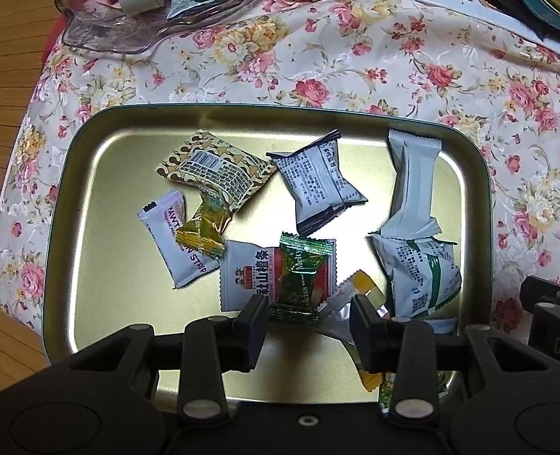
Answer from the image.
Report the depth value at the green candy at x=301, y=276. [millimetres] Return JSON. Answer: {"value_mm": 218}
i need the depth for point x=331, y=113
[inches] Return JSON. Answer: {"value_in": 9.1}
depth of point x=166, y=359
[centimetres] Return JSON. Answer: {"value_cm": 9.4}
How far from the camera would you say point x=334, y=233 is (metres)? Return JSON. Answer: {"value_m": 0.245}
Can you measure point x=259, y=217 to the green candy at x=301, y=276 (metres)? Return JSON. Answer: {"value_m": 0.056}
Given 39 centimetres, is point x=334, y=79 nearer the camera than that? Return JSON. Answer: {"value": true}
